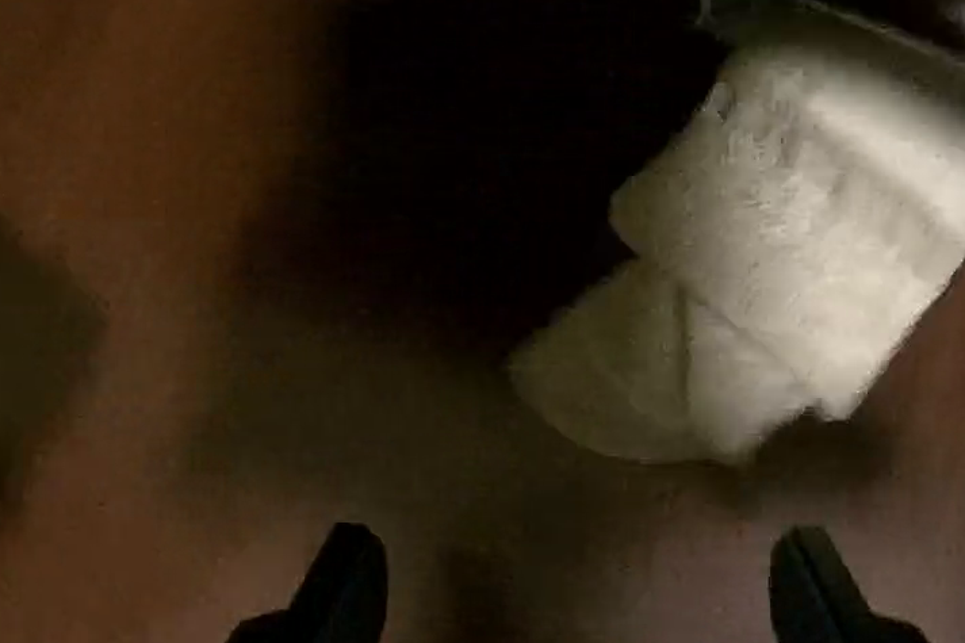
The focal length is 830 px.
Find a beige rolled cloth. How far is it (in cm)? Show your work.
Position in the image: (782, 278)
Opposite edges: (644, 167), (895, 353)
Apparent span = √((895 - 644)² + (353 - 167)²) = 312 px
Actual span ≈ 5.0 cm
Depth = focal length · actual span / apparent span = 830 · 5.0 / 312 = 13.3 cm
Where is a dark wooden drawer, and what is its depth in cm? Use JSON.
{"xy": [160, 210], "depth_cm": 15.8}
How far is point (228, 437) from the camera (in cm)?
14.7
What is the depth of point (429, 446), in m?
0.147
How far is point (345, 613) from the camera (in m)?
0.098
